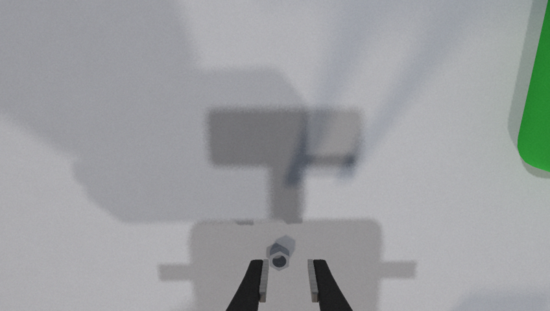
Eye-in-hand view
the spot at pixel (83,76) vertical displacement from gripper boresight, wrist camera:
0.08 meters up
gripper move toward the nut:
0.00 meters to the left, 0.01 meters down and 0.02 meters forward
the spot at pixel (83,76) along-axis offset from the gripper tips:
0.02 meters
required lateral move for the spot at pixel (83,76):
left
